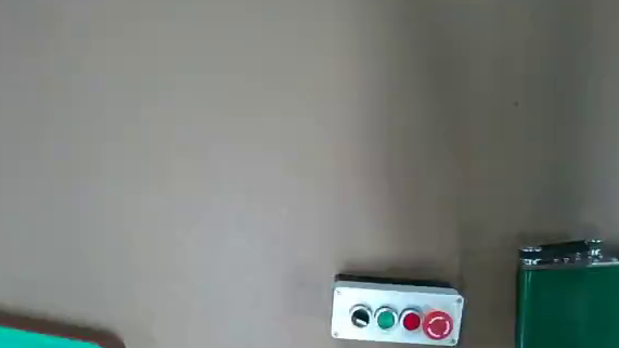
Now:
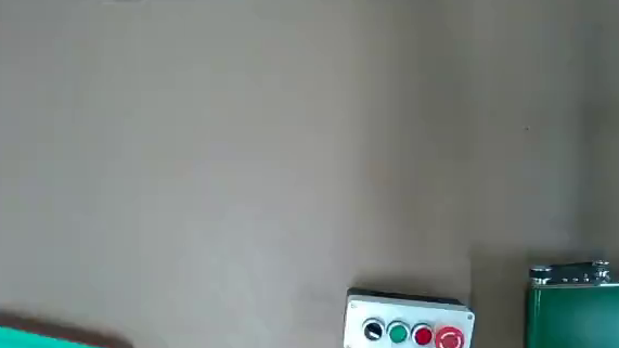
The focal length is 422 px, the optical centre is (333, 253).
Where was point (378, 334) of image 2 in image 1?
[366, 321]
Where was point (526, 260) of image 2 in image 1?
[517, 240]
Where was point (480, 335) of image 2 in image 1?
[470, 318]
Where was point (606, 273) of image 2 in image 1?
[598, 252]
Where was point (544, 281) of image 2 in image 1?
[535, 261]
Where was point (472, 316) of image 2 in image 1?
[461, 299]
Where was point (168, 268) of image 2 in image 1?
[152, 259]
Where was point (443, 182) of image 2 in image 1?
[430, 163]
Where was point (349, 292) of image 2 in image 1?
[336, 278]
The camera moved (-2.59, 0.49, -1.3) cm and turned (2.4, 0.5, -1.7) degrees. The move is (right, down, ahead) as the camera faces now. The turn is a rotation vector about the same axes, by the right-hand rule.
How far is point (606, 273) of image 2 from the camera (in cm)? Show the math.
Match in image 1: (598, 252)
Lens distortion: small
With the camera's turn undone = (598, 252) rotated by (-2.4, -0.5, 1.7) degrees = (593, 277)
Shift in x = 593 - 606 = -13 px
Pixels from centre = 593 - 333 = 260 px
Depth = (focal length · move right - pixels from centre · move ahead) / shift = (422 · (-2.59) - 260 · (-1.3)) / (-13) = (-1092.98 - (-338)) / (-13) = -754.98 / (-13) = 58.1 cm
